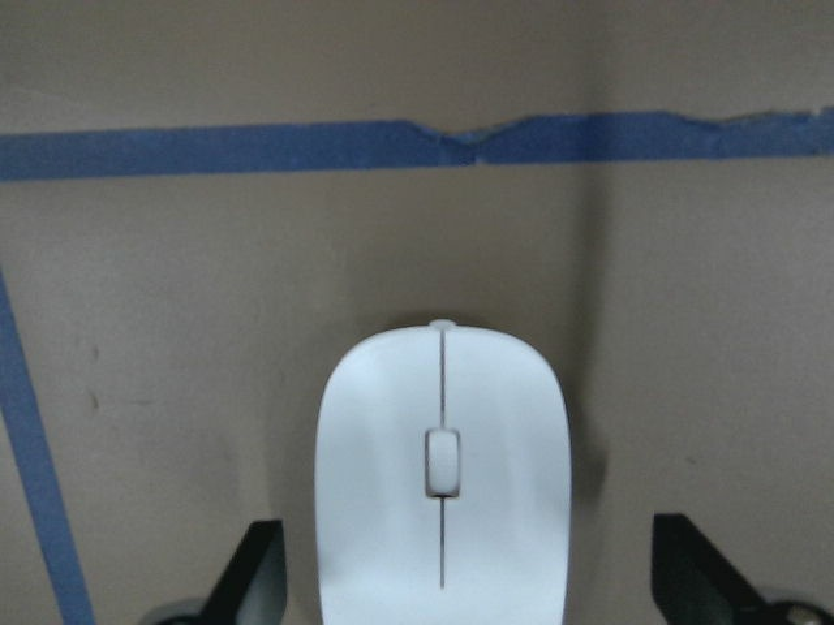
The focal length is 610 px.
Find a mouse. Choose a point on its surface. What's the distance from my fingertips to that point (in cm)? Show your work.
Where the fingertips would meet: at (464, 530), depth ≈ 16.0 cm
Mouse: at (445, 436), depth ≈ 13.8 cm
Ahead = object depth - fingertip depth = 13.8 - 16.0 = -2.2 cm
Right of the fingertips ≈ -0.6 cm
Down from the fingertips ≈ -2.9 cm
Total distance = sqrt(ahead^2 + right^2 + down^2) = sqrt((-2.2)^2 + (-0.6)^2 + (-2.9)^2) = 3.7 cm
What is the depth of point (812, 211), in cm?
13.8
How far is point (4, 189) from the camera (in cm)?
14.0
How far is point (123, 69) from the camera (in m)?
0.131
